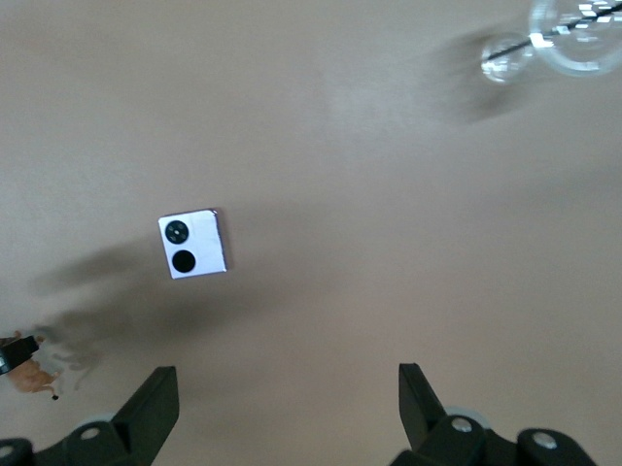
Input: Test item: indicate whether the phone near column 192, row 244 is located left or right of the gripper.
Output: Left, as far as I can tell.
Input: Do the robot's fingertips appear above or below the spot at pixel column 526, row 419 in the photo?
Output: The robot's fingertips appear above the spot at pixel column 526, row 419 in the photo.
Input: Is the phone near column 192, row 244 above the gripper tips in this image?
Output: Yes.
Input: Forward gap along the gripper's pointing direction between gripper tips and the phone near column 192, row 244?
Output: The phone near column 192, row 244: 12.8in.
